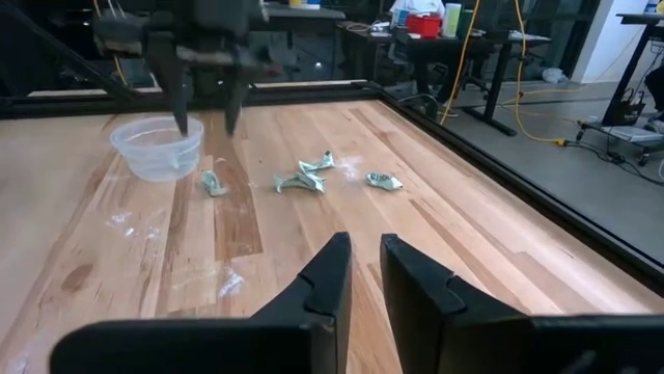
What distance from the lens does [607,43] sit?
3.883m

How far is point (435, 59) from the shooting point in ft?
8.712

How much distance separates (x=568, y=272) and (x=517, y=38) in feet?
9.984

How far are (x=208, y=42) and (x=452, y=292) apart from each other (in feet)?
1.073

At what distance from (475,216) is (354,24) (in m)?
2.592

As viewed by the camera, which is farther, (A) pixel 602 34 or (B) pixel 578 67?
(B) pixel 578 67

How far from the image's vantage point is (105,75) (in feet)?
2.041

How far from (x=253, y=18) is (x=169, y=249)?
0.228 metres

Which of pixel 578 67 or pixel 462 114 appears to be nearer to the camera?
pixel 462 114

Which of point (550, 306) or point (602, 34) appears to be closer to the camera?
point (550, 306)

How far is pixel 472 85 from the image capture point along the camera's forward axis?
3.747m

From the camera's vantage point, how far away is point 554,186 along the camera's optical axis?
216.8 cm

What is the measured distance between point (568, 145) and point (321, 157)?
3.004m

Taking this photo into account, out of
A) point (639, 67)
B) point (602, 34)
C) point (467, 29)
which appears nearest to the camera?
point (467, 29)

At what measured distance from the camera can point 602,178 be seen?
2.295 m

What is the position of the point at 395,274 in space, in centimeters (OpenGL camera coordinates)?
(1.5, -2.2, -8.5)

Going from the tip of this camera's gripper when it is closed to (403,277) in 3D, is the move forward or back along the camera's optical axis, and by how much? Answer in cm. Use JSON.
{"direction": "back", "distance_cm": 2.9}

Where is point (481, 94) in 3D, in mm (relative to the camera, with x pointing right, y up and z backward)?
(1620, 1054, -3728)

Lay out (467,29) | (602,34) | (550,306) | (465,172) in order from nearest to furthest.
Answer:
(550,306)
(465,172)
(467,29)
(602,34)

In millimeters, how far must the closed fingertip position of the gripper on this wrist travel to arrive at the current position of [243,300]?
193

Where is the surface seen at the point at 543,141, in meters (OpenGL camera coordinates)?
(1.749, 0.397, -2.824)

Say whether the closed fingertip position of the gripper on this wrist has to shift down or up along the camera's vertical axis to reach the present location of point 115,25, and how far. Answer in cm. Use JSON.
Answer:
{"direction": "up", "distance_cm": 15.6}

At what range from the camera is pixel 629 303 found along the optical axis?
0.914 ft

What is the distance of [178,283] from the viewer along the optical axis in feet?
0.916

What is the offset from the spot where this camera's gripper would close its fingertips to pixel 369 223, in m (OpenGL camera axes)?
(0.025, -0.019, -0.253)

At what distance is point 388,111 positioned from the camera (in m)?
0.705

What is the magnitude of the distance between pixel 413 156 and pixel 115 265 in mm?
402
